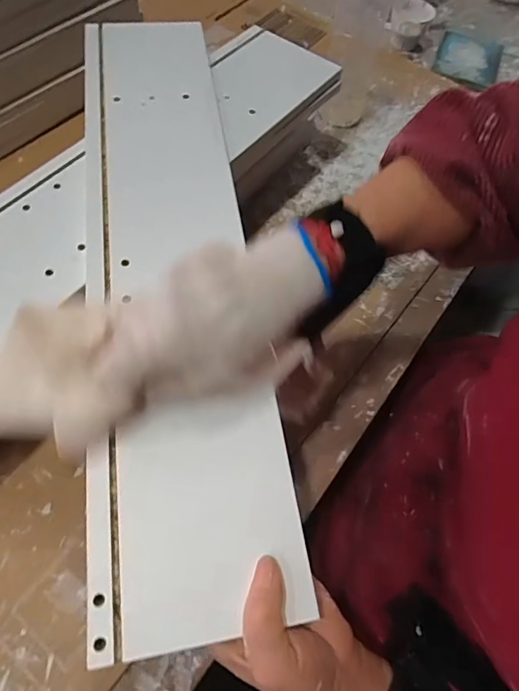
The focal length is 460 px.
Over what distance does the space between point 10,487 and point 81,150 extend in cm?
29.2

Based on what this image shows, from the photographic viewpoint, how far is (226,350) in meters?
0.262

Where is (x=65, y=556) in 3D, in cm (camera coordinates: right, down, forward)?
(-14.9, 16.2, 35.9)

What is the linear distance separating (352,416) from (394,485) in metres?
0.078

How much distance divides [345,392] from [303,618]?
0.221m

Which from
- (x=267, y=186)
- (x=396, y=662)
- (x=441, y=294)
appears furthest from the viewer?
(x=267, y=186)

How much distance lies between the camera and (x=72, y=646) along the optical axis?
0.332 metres

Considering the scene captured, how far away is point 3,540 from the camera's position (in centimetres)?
36.2

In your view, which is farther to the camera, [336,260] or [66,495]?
[66,495]

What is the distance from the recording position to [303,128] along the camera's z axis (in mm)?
593

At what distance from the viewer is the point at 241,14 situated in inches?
28.13

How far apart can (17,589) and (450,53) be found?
85.9 cm

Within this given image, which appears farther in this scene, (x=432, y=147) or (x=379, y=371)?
(x=379, y=371)

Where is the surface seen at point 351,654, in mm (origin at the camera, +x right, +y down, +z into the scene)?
(53, 176, 265)

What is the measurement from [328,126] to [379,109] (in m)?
0.091

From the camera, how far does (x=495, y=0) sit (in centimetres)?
81.6

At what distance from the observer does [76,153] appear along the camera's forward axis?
1.318ft

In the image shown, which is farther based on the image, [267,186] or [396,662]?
[267,186]

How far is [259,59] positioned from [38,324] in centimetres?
38.5

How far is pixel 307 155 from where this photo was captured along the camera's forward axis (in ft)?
1.904

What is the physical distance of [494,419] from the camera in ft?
0.718

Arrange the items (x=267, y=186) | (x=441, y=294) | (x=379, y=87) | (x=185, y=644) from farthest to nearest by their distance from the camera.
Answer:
(x=379, y=87) > (x=267, y=186) > (x=441, y=294) > (x=185, y=644)

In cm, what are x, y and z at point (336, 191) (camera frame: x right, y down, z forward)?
(9.5, -18.9, 56.3)
